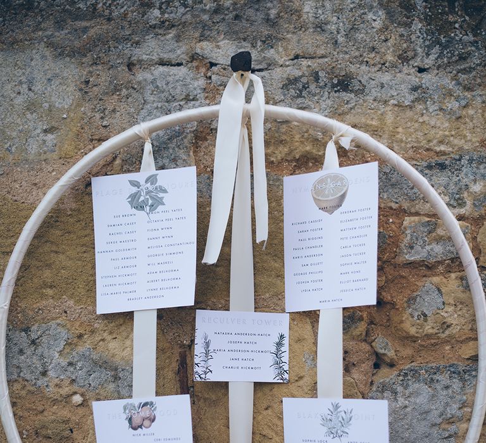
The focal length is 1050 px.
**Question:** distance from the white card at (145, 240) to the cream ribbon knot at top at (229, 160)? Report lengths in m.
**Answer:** ~0.171 m

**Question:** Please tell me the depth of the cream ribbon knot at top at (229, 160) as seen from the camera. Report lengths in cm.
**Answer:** ~153.7 cm

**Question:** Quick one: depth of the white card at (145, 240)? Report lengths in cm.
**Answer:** ~155.1 cm

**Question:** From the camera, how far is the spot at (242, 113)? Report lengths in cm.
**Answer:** ~154.9 cm

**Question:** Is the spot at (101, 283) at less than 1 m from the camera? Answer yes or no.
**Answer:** no

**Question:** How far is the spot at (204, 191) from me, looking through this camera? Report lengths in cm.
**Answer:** ~160.6 cm

